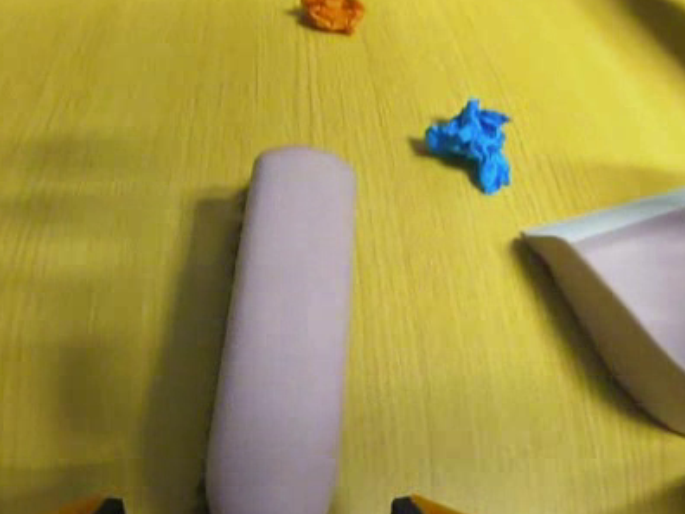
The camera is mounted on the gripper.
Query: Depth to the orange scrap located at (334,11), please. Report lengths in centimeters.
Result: 28.2 cm
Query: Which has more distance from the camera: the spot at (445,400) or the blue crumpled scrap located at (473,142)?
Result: the blue crumpled scrap located at (473,142)
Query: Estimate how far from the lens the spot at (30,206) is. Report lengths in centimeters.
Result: 18.7 cm
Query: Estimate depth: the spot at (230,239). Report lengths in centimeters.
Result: 19.8 cm
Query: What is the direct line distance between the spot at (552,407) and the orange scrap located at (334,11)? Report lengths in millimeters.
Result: 249 mm
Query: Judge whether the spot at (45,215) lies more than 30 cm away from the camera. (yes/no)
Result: no
